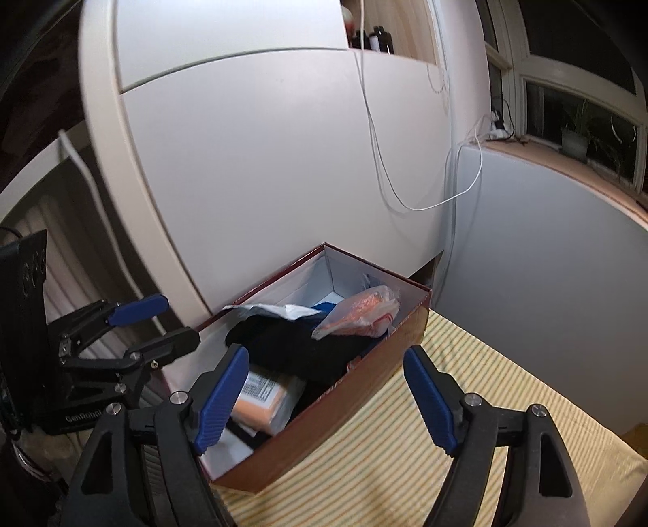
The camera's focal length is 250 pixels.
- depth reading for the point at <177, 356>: 5.4in
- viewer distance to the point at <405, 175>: 17.3in
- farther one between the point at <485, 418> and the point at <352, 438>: the point at <352, 438>
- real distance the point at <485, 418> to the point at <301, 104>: 13.7in
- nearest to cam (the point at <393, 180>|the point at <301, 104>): the point at <301, 104>
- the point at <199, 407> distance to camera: 2.7in
